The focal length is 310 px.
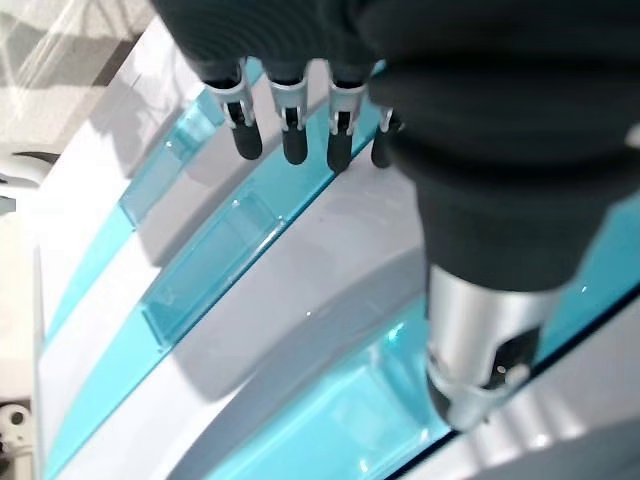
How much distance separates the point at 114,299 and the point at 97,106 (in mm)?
284

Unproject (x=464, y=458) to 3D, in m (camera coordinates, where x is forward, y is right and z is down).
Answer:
(0.131, 0.065, 0.083)

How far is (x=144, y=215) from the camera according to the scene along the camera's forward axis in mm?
296

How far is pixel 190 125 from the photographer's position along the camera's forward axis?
28.7 centimetres

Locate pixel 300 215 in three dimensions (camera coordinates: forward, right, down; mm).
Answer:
(201, -9, -32)

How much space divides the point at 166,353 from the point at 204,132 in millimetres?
190

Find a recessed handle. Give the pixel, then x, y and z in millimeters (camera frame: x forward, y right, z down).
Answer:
[210, 265], at (230, -78, 1)

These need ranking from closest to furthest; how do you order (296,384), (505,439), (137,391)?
1. (505,439)
2. (296,384)
3. (137,391)

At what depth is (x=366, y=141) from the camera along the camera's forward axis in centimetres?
19.0

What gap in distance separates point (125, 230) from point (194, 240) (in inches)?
4.47

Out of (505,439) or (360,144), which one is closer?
(505,439)

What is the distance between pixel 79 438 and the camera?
0.881 feet

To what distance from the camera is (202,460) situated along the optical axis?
0.20 metres

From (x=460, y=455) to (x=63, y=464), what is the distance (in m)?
0.33

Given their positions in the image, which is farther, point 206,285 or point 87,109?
point 87,109

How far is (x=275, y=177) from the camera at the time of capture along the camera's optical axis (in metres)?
0.22

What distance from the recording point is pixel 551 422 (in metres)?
0.12

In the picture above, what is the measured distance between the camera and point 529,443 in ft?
0.40
